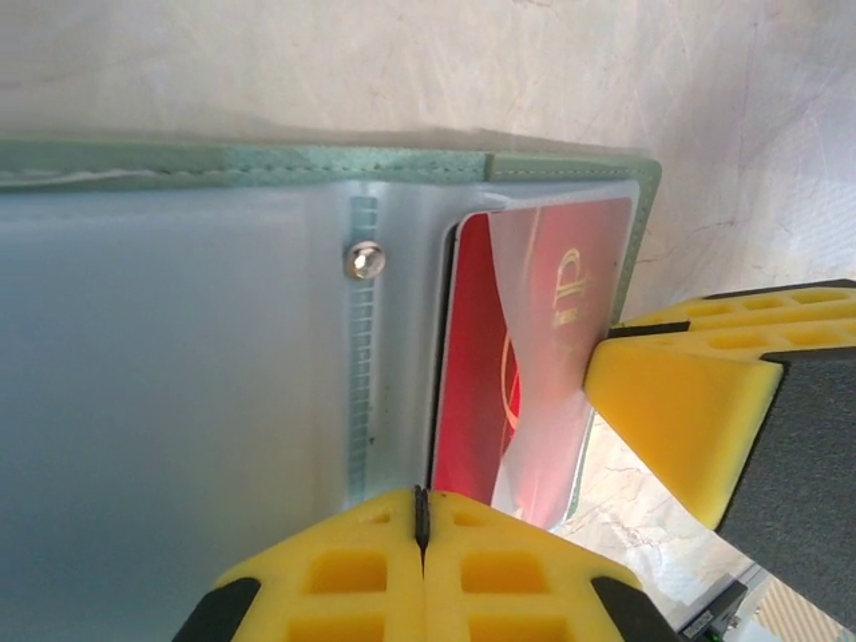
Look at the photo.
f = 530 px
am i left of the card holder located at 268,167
Nope
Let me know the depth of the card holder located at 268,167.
Roughly 2.7 inches
